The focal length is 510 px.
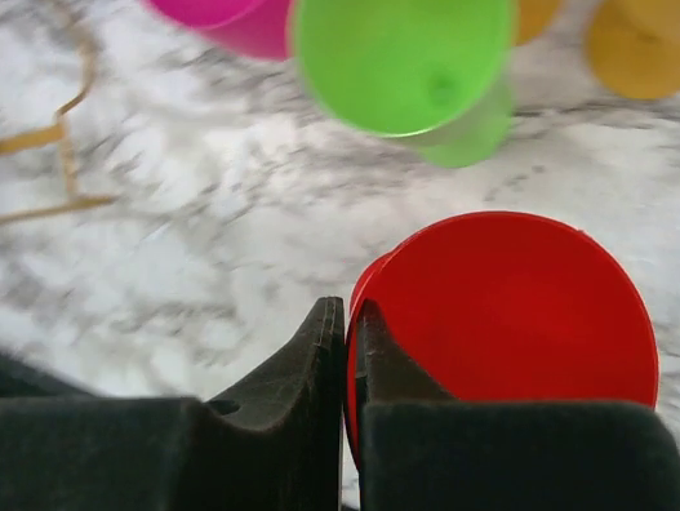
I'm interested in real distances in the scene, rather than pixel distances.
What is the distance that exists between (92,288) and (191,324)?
0.352 ft

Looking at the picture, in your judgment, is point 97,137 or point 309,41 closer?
point 309,41

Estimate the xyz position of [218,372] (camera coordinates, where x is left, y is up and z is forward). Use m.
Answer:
(0.098, -0.095, 0.419)

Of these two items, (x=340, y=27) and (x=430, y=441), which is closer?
(x=430, y=441)

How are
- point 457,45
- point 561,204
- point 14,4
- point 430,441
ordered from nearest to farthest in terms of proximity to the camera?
point 430,441 → point 457,45 → point 561,204 → point 14,4

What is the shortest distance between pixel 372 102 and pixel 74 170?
32.9cm

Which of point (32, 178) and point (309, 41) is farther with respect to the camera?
point (32, 178)

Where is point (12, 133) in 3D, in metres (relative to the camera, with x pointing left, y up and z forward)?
(0.305, 0.114, 0.483)

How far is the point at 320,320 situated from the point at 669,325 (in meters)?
0.277

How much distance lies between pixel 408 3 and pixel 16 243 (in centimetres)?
43.7

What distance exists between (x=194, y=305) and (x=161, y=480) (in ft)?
1.341

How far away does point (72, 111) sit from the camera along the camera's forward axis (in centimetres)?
45.6

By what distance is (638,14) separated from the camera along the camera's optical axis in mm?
192

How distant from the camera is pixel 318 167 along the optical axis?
1.236ft

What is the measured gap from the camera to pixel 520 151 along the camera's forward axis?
0.325 m

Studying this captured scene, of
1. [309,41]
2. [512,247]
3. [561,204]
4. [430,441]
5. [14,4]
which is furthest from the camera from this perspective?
[14,4]

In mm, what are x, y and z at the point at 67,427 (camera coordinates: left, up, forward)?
(17, -11, 33)

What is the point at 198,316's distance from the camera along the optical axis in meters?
0.423

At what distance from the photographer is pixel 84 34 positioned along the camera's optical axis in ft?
1.463

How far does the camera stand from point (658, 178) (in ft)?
0.976

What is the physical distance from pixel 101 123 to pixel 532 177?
36.0 cm

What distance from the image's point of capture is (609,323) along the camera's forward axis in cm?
13.9

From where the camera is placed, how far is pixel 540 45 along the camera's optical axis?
0.317 metres
